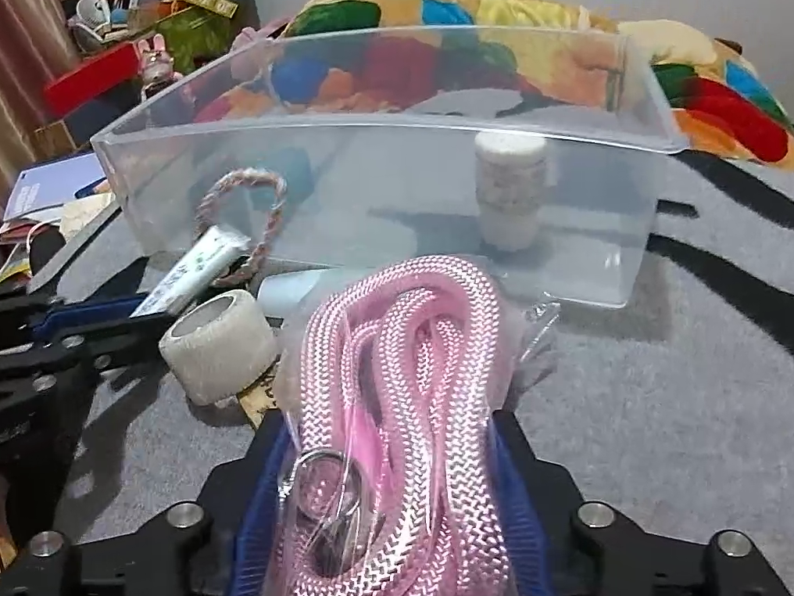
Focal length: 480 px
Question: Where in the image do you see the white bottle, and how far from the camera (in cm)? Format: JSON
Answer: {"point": [509, 192], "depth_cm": 15.6}

